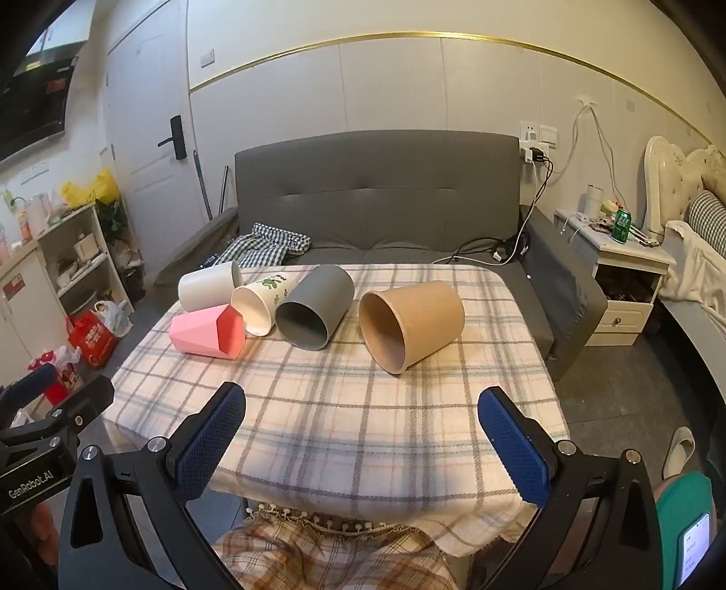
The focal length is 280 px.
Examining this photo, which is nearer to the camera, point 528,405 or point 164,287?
point 528,405

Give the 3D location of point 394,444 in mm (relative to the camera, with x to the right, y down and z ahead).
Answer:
(27, 122, 220)

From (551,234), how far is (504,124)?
18.95 inches

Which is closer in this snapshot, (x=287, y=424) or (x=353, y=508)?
(x=353, y=508)

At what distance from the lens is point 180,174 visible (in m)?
1.180

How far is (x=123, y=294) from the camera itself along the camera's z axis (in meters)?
1.362

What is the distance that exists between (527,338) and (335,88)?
109.4 cm

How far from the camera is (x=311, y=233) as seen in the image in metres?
1.078

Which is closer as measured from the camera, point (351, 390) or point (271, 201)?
point (351, 390)

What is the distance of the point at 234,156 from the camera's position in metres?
1.043

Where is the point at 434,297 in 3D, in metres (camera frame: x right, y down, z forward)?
(0.072, -0.007, 0.275)

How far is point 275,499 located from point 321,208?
0.995m

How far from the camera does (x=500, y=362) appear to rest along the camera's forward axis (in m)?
0.286

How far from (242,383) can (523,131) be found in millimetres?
1185

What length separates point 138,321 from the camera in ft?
4.393

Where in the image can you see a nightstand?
(626, 272)

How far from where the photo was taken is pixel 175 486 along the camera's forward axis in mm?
51

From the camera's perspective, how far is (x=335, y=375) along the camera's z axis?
295mm
